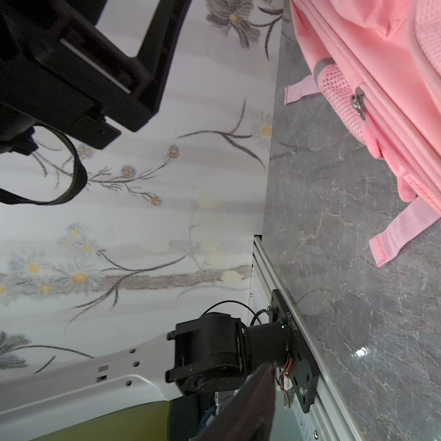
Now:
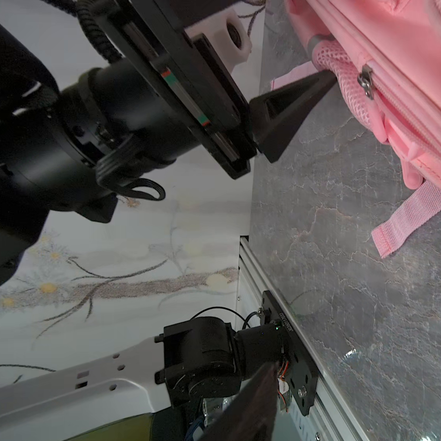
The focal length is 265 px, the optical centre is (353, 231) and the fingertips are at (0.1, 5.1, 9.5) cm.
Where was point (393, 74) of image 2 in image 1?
[381, 98]
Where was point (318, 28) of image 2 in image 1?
[321, 50]
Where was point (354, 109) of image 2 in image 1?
[350, 126]
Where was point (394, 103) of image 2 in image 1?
[382, 125]
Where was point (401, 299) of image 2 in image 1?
[394, 307]
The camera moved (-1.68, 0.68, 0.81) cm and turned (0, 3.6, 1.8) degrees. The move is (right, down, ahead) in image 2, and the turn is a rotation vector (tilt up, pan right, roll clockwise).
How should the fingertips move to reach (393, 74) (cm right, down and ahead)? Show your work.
Same point in image 1: (381, 98)
Lens distortion: small
Corrected for the turn = (381, 98) rotated by (0, -3.6, -1.8) degrees = (360, 98)
Disparity in x = 360 − 393 = -33 px
Pixels from centre = 360 − 353 = 7 px
Depth = (focal length × move right − pixels from centre × move ahead) ÷ disparity = (265 × (-1.68) − 7 × 0.81) ÷ (-33) = (-445.2 − 5.67) ÷ (-33) = -450.87 ÷ (-33) = 13.7 cm
Right of the camera ≈ 2.1 cm
Down from the camera ≈ -7.6 cm
From the fingertips = (right, down, depth) − fingertips = (2.1, -7.6, 13.7) − (0.1, 5.1, 9.5) = (2.0, -12.7, 4.2) cm
Between the fingers? no
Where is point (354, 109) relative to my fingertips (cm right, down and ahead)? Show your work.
Same point in image 1: (350, 126)
Lens distortion: small
Corrected for the turn = (350, 126) rotated by (0, -3.6, -1.8) degrees = (330, 126)
Disparity in x = 330 − 354 = -24 px
Pixels from centre = 330 − 353 = -23 px
Depth = (focal length × move right − pixels from centre × move ahead) ÷ disparity = (265 × (-1.68) − (-23) × 0.81) ÷ (-24) = (-445.2 − (-18.63)) ÷ (-24) = -426.57 ÷ (-24) = 17.8 cm
Right of the camera ≈ 0.1 cm
Down from the camera ≈ -7.7 cm
From the fingertips = (right, down, depth) − fingertips = (0.1, -7.7, 17.8) − (0.1, 5.1, 9.5) = (0.0, -12.8, 8.3) cm
Between the fingers? no
